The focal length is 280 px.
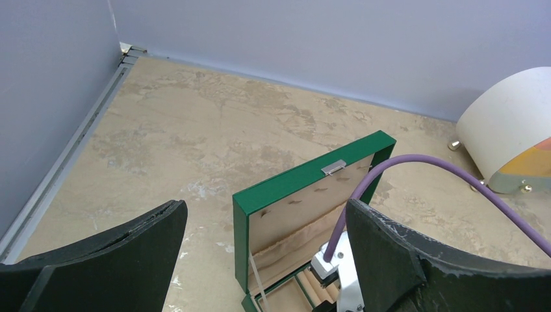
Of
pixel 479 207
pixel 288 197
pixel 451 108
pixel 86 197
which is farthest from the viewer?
pixel 451 108

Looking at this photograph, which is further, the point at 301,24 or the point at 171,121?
the point at 301,24

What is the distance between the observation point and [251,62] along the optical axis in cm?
72.8

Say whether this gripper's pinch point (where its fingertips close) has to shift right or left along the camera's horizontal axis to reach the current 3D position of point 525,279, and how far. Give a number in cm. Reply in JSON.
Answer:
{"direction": "right", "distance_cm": 4.6}

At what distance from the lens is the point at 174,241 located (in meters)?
0.130

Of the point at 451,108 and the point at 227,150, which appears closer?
the point at 227,150

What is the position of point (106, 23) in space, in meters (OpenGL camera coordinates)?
(-0.392, 0.306, -0.624)

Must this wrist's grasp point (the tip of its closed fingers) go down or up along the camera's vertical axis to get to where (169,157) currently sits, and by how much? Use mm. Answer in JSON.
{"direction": "up", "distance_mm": 27}

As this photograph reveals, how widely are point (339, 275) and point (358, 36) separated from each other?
0.586 metres

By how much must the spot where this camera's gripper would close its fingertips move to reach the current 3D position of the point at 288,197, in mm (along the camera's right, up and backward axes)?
(18, -19, -170)

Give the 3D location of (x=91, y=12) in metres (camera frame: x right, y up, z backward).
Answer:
(-0.385, 0.299, -0.564)

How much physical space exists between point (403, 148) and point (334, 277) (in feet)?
1.761

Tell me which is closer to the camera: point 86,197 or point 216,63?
point 86,197

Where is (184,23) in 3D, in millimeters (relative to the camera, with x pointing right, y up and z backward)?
(-224, 321, -656)

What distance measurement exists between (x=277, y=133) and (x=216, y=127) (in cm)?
13.4

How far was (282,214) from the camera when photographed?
329mm

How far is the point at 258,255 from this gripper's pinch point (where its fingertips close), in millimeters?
225

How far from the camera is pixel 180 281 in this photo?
408mm

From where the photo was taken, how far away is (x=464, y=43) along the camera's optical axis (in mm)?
654

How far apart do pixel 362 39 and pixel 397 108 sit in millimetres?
247

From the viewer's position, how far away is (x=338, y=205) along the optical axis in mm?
418

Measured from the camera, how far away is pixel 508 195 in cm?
68.1

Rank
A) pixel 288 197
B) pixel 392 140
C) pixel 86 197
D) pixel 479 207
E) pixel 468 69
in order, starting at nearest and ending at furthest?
pixel 288 197, pixel 392 140, pixel 86 197, pixel 479 207, pixel 468 69

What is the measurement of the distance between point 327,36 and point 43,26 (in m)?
0.545

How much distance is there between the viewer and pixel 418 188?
627 millimetres

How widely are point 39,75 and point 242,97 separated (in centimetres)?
37.7

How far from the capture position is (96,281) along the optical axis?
0.243ft
